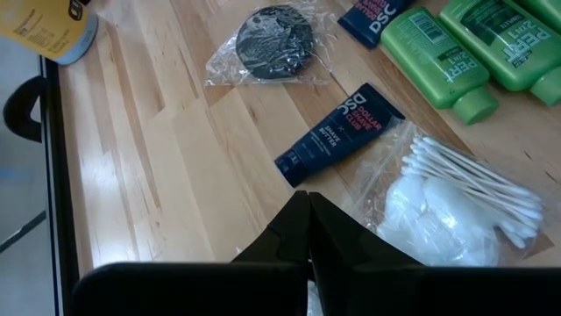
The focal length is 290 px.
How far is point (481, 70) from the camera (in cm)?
18.5
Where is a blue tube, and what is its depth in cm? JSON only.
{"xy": [355, 124], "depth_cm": 22.2}
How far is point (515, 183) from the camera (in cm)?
17.7
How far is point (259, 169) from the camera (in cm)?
26.3
